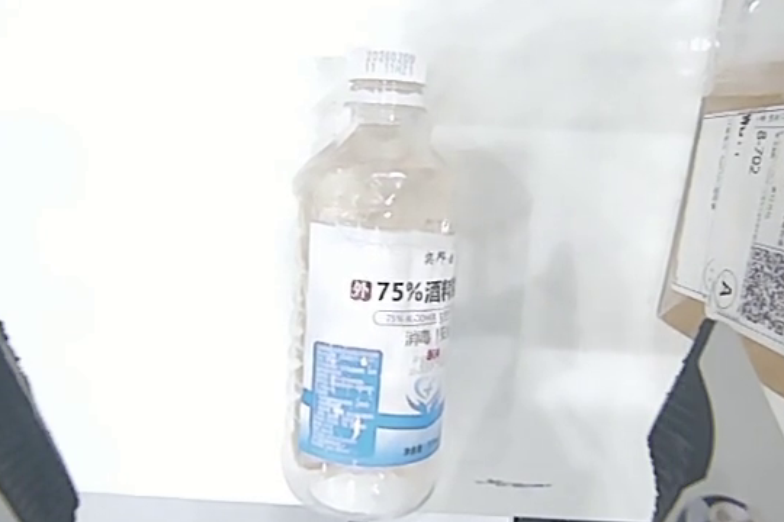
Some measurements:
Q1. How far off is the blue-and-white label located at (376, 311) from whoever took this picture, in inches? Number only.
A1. 9.7

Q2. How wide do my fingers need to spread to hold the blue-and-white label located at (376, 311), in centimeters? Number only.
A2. 5.1

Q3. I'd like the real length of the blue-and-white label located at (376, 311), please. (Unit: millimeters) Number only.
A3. 87

